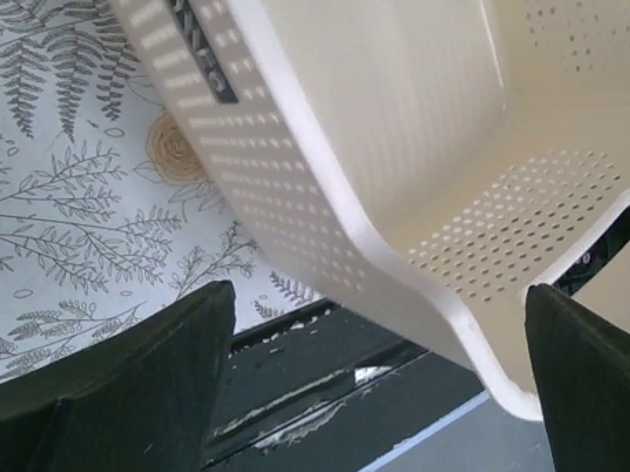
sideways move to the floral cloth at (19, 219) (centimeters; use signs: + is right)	-17
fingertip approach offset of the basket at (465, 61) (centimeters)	28
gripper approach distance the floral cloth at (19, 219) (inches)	4
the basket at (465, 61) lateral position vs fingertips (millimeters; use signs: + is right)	57
